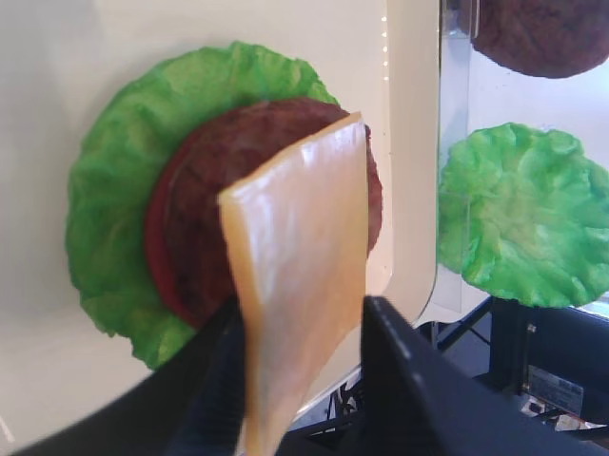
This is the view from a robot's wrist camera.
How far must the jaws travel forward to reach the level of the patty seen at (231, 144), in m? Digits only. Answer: 0.033
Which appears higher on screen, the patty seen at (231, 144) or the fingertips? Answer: the patty seen at (231, 144)
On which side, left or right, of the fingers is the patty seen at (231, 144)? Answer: left
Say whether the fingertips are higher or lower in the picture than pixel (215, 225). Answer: lower
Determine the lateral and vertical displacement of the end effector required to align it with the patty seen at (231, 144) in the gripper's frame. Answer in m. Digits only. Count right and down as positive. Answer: [-0.023, -0.037]
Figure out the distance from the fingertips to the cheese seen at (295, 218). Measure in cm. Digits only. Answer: 2.7
